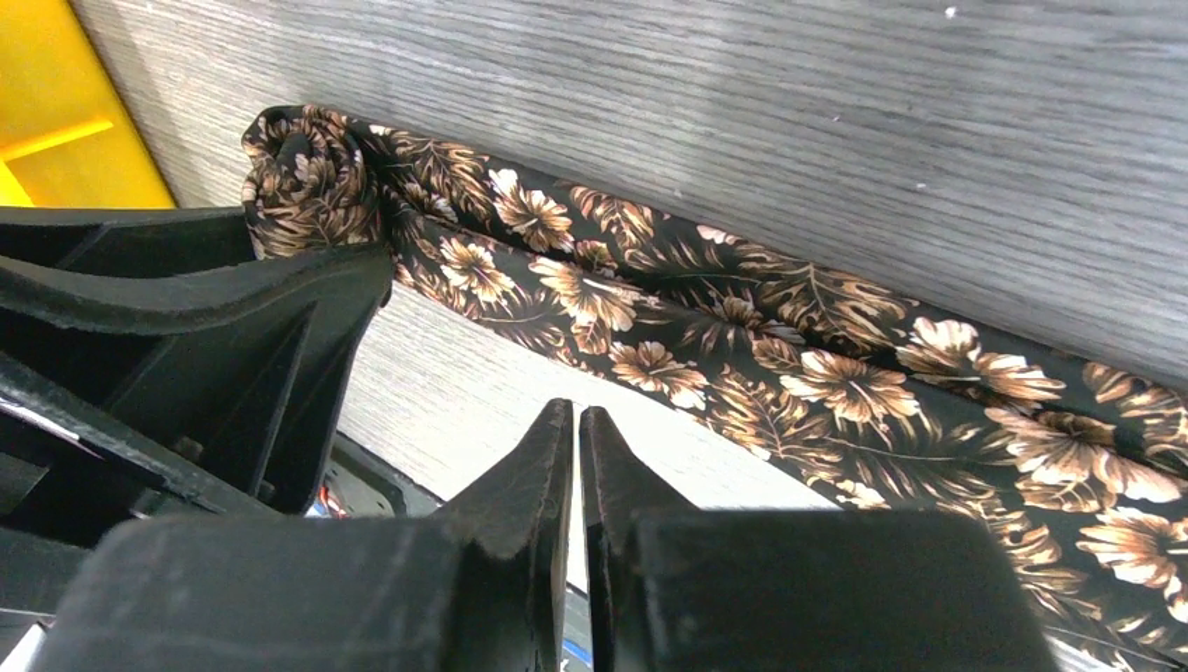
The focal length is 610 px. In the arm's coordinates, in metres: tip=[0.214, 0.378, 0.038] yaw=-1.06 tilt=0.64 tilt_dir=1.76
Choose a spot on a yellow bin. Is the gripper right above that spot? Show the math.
Yellow bin: at (76, 161)
Where the gripper would land: (607, 383)
Error right in the image ≈ -0.242 m
Error up in the image ≈ 0.012 m
Image right, in the arm's axes = (cos(yaw), sin(yaw)) = (cos(-1.06), sin(-1.06)) = (0.489, -0.872)
Image up, in the arm's axes = (-sin(yaw), cos(yaw)) = (0.872, 0.489)
Move = error right · image right + error up · image up = -0.242 · (0.489, -0.872) + 0.012 · (0.872, 0.489) = (-0.108, 0.217) m
Goal = tip + move = (0.214, 0.378) + (-0.108, 0.217) = (0.106, 0.595) m
Length of the move = √((-0.108)² + 0.217²) = 0.242 m
Lined up (within 0.02 m)? 0.242 ≥ 0.02, so no
